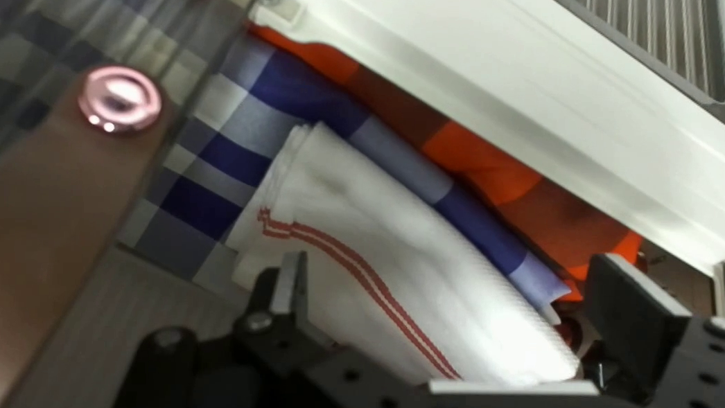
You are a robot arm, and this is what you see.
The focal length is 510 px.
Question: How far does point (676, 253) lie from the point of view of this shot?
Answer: 19.3 centimeters.

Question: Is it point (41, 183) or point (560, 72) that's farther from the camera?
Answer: Point (560, 72).

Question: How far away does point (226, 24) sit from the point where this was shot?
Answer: 13.4 centimeters.

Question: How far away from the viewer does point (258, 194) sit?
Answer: 26.3 centimeters.

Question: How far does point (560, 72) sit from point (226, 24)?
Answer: 11.5 centimeters.

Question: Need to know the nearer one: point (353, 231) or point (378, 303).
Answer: Point (353, 231).

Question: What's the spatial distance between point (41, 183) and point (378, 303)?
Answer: 19.8 centimeters.

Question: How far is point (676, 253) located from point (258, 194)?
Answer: 18.7 centimeters.

